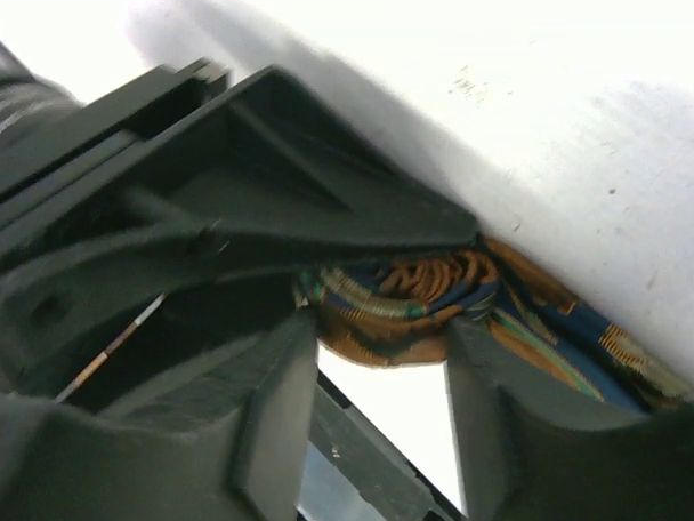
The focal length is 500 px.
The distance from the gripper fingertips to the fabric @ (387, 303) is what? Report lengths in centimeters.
0.7cm
